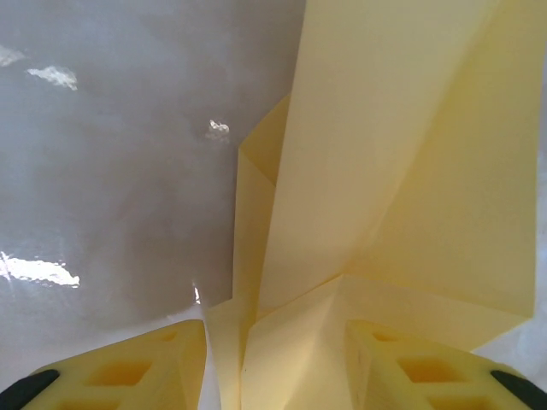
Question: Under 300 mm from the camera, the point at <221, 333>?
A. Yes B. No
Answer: A

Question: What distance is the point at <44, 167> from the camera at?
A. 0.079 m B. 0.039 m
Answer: A

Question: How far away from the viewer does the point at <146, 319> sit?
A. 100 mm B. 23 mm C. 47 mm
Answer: A

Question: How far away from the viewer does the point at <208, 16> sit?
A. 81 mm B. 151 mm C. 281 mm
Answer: A

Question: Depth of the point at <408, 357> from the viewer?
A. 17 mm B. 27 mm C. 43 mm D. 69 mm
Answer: D

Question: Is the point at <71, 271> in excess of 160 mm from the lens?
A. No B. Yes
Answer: A

